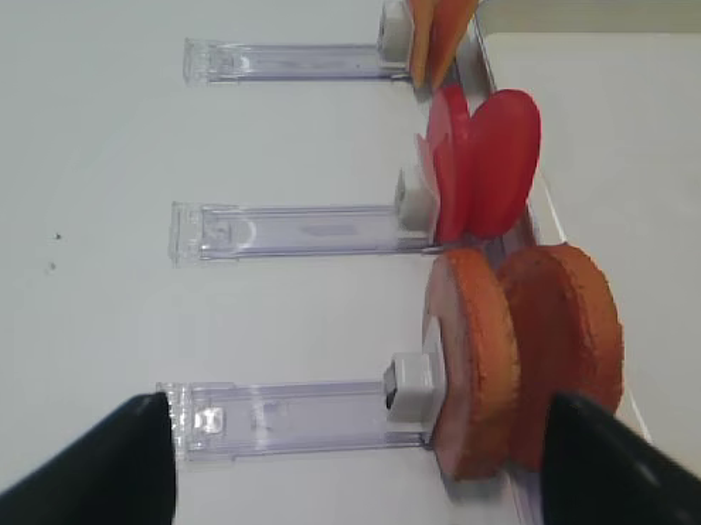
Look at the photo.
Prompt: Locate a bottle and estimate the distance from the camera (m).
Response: no bottle visible

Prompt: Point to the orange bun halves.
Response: (510, 357)

